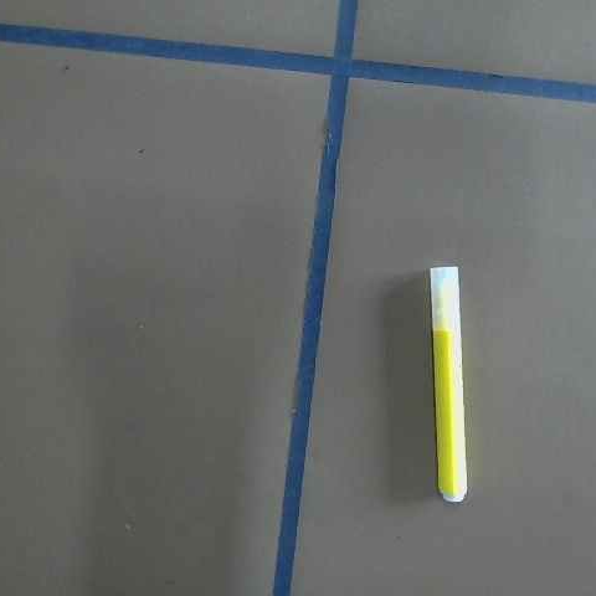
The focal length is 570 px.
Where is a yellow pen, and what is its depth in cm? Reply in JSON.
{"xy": [447, 384], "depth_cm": 32.9}
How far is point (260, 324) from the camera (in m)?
0.337
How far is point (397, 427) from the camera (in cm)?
33.7
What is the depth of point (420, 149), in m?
0.335
